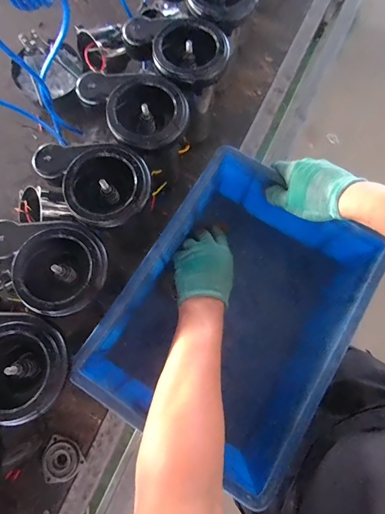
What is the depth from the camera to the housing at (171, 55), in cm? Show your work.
Edges: (122, 34), (229, 59)
Real span parallel to the image plane ≈ 17.6 cm
Apparent span = √((229 - 122)² + (59 - 34)²) = 110 px
Focal length ≈ 310 px
Depth = focal length · real span / apparent span = 310 · 17.6 / 110 = 49.6 cm
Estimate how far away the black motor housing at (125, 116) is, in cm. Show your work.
Edges: (81, 102), (187, 102)
Real span parallel to the image plane ≈ 16.3 cm
Apparent span = 187 - 81 = 106 px
Depth = focal length · real span / apparent span = 310 · 16.3 / 106 = 47.7 cm
